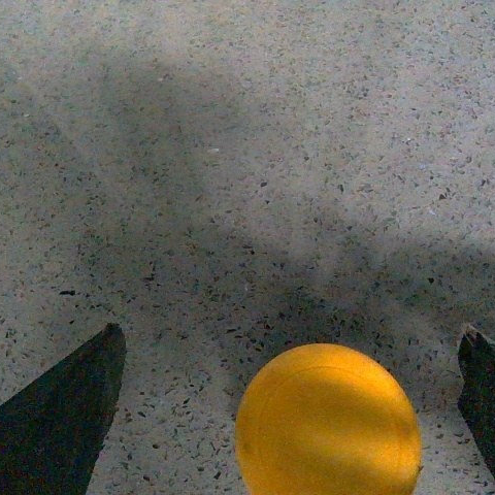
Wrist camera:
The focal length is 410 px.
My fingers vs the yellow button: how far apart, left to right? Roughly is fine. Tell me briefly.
About 6 mm right.
